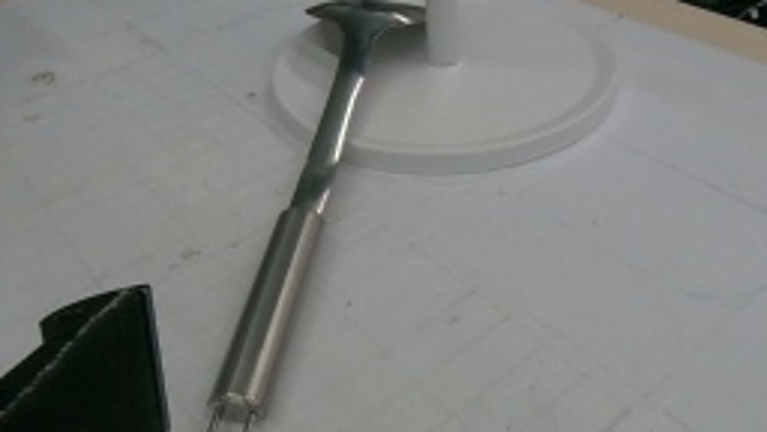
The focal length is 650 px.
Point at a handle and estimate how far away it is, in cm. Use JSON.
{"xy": [241, 391], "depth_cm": 22.9}
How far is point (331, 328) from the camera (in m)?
0.263
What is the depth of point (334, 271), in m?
0.286
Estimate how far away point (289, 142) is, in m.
0.362
